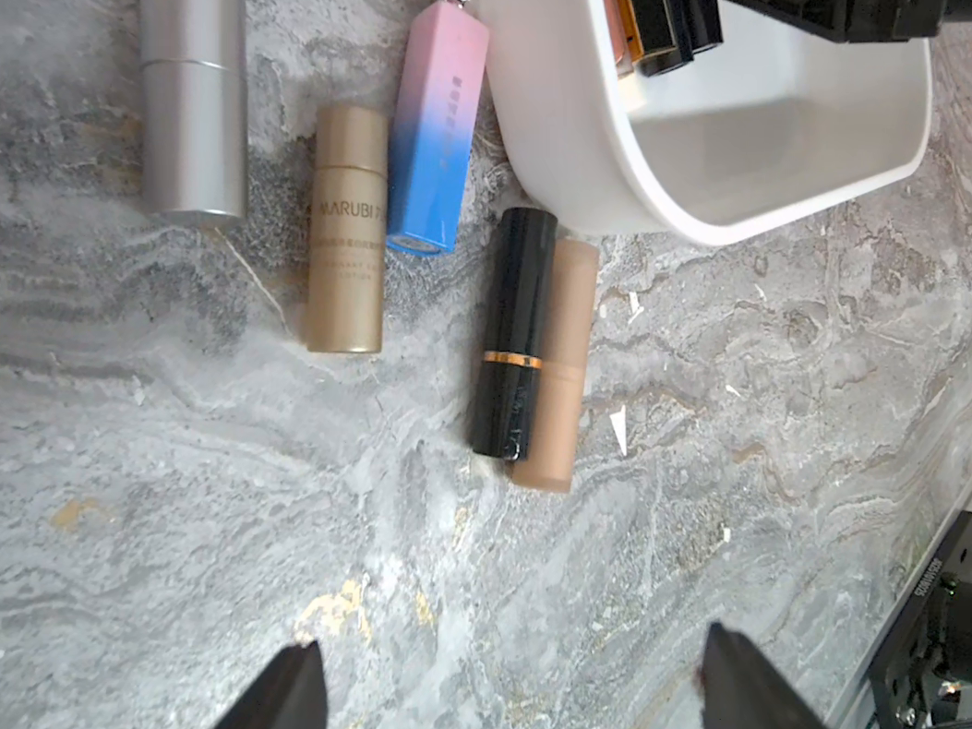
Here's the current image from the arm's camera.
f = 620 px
> Suppose the picture is rotated 360 degrees. Which side of the gripper would the gold tube at x=347, y=225 then be on, right or left?
Left.
> Hit the silver tube at x=193, y=42 sideways toward the nearest side edge of the frame. Which way is that, left or right?
Left.
> If the image were spun half a turn in its own plane, would the silver tube at x=193, y=42 lie to the right or left of the gold tube at x=347, y=225?
Right.
